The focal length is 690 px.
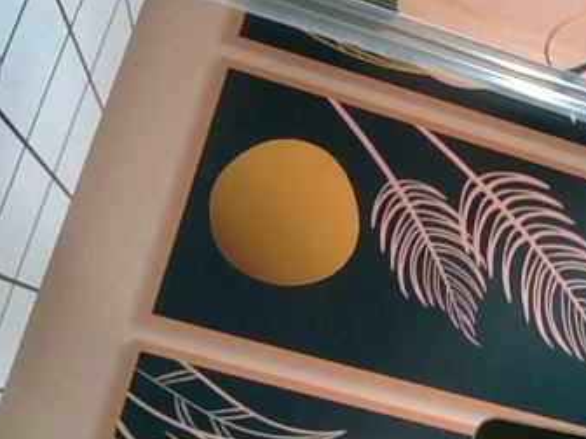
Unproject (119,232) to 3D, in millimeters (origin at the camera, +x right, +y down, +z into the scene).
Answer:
(-193, 14, 782)

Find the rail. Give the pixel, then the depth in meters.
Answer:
(473,65), 0.868 meters

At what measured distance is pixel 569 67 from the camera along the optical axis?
847mm

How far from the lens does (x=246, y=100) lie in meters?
0.83

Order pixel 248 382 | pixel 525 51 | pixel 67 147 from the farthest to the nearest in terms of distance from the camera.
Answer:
1. pixel 525 51
2. pixel 248 382
3. pixel 67 147

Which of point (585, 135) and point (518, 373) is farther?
point (585, 135)

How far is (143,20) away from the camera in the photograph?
2.712 feet

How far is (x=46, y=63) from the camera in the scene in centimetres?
53.2

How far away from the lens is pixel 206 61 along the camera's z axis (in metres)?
0.84

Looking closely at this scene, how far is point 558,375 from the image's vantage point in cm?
81.5

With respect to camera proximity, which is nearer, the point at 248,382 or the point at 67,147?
the point at 67,147

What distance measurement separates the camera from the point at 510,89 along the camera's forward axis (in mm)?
870

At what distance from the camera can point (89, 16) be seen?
601 millimetres

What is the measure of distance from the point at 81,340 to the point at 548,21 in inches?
24.73

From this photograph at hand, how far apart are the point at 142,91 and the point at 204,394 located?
352 mm

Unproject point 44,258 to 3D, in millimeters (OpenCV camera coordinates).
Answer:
(-244, 39, 692)

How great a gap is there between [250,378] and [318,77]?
0.37 meters

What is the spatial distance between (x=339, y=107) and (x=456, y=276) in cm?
25.1
